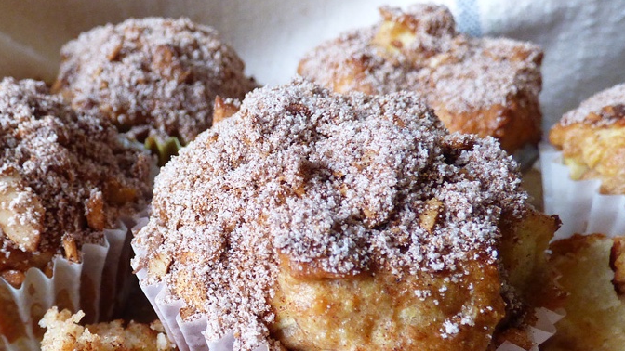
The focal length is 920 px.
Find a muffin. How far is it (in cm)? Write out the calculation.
Pixel: (345, 272)
Edge pixels: (152, 213), (550, 328)
Size in the image = sqrt((550 - 152)**2 + (328 - 213)**2) = 414 px
Real size ~ 6.9 cm
Distance = focal length * real size / size in the image = 920 * 6.9 / 414 = 15.3 cm
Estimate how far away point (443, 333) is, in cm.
14.2
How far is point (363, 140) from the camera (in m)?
0.16
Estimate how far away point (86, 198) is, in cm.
18.8
